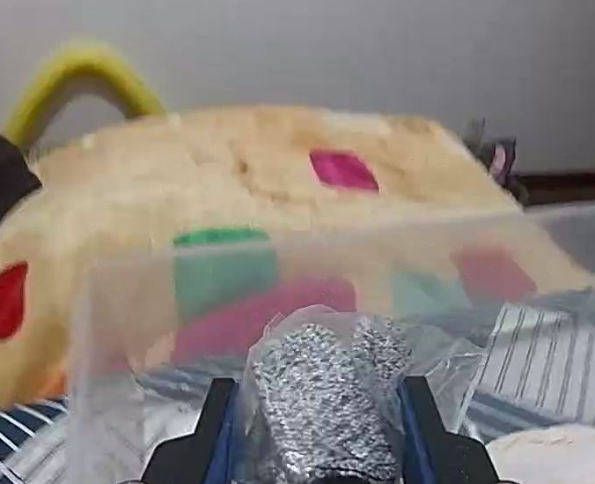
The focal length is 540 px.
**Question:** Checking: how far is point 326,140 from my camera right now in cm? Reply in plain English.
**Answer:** It's 80.2 cm away.

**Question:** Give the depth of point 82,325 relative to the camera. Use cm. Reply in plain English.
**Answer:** Somewhere near 15.8 cm.

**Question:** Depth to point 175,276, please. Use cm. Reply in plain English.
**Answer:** 18.8 cm, roughly.

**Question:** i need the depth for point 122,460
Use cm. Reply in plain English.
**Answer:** That's 16.4 cm.

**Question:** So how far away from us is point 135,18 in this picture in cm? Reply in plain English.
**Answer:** 128.5 cm or so.

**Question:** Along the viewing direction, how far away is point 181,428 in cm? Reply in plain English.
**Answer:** 21.0 cm.

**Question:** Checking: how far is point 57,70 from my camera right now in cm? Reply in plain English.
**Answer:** Roughly 126.7 cm.

